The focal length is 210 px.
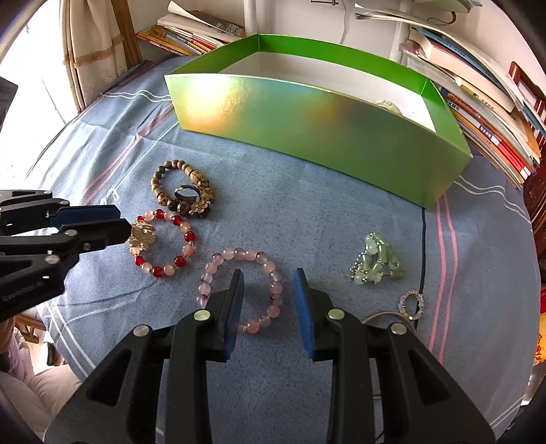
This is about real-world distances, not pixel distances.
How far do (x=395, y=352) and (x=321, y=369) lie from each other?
6.8cm

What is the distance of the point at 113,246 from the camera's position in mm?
143

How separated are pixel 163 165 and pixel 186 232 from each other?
8.0cm

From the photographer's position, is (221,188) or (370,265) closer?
(370,265)

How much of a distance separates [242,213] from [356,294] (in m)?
0.100

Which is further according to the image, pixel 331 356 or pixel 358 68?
pixel 358 68

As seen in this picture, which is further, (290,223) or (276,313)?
(290,223)

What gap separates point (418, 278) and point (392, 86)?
27.3 cm

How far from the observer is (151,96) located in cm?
27.6

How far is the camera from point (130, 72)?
14.29 inches

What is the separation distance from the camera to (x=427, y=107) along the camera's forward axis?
18.9 centimetres

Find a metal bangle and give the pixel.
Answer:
[374, 316]

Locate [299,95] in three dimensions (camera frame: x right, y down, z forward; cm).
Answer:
(2.1, -8.9, 12.8)

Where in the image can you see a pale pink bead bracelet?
(239, 254)

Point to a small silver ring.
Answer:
(411, 304)

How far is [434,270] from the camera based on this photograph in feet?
0.419

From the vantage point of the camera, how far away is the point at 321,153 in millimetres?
166

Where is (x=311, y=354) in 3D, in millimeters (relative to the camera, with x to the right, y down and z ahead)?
(15, 48, 65)

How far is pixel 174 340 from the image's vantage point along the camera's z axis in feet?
0.198

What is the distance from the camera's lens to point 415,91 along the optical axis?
211 mm
